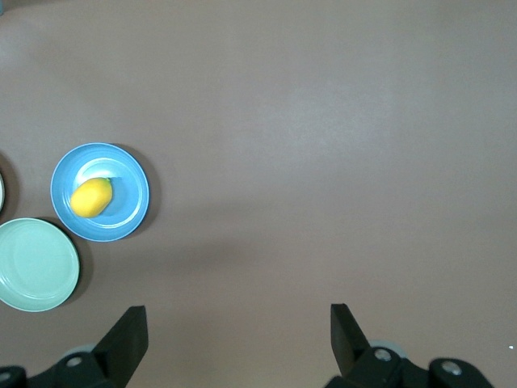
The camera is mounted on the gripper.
**Question:** Which way should the lemon slide to reach the farther side edge of the photo, left or right?
**Answer:** Right.

**Question:** Someone mistakenly called the smaller of these two the bigger one. Which did they call bigger, the lemon or the blue plate seen at (131, 188)?
**Answer:** The lemon.

**Question:** If this photo were flipped left-to-right, on which side would the blue plate seen at (131, 188) appear, right or left?
**Answer:** Right.

**Question:** Suppose the blue plate seen at (131, 188) exactly fills one box and the lemon exactly fills another. Which box holds the lemon, the bigger box or the smaller box?
**Answer:** The smaller box.

